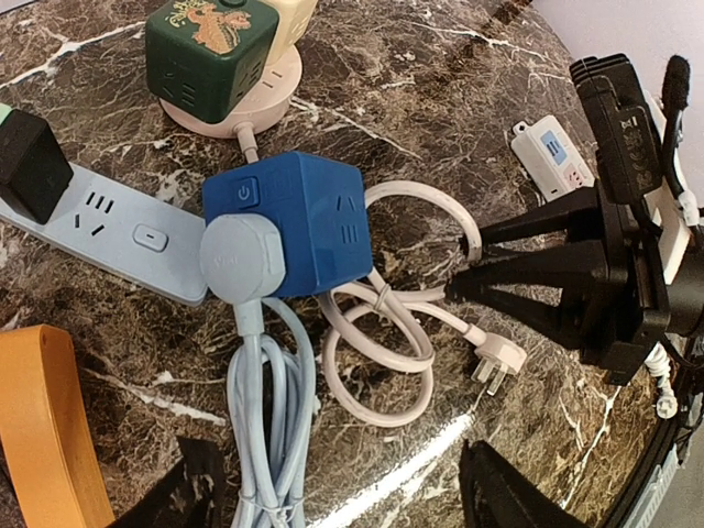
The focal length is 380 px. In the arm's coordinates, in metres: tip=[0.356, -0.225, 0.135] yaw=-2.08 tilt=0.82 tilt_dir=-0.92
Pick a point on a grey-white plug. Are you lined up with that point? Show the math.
Grey-white plug: pixel (243, 264)
Going straight down, the gripper lands at: (273, 427)
Error right in the picture ≈ -0.025 m
Error up in the picture ≈ 0.068 m
Picture right, in the arm's axes = (cos(yaw), sin(yaw)) = (cos(-2.08), sin(-2.08)) = (-0.487, -0.873)
Picture up, in the arm's axes = (-sin(yaw), cos(yaw)) = (0.873, -0.487)
Move = error right * picture right + error up * picture up = -0.025 * (-0.487, -0.873) + 0.068 * (0.873, -0.487) = (0.072, -0.011) m
Target = tip + move = (0.356, -0.225) + (0.072, -0.011) = (0.428, -0.236) m
Length of the move = sqrt(0.072^2 + (-0.011)^2) = 0.073 m
Lined up (within 0.02 m)? 0.073 >= 0.02, so no
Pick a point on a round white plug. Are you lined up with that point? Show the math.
Round white plug: pixel (265, 105)
Going straight down, the gripper lands at: (273, 427)
Error right in the picture ≈ -0.017 m
Error up in the picture ≈ 0.187 m
Picture right, in the arm's axes = (cos(yaw), sin(yaw)) = (cos(-2.08), sin(-2.08)) = (-0.487, -0.873)
Picture up, in the arm's axes = (-sin(yaw), cos(yaw)) = (0.873, -0.487)
Move = error right * picture right + error up * picture up = -0.017 * (-0.487, -0.873) + 0.187 * (0.873, -0.487) = (0.172, -0.076) m
Target = tip + move = (0.356, -0.225) + (0.172, -0.076) = (0.528, -0.301) m
Length of the move = sqrt(0.172^2 + (-0.076)^2) = 0.188 m
Lined up (within 0.02 m)? 0.188 >= 0.02, so no
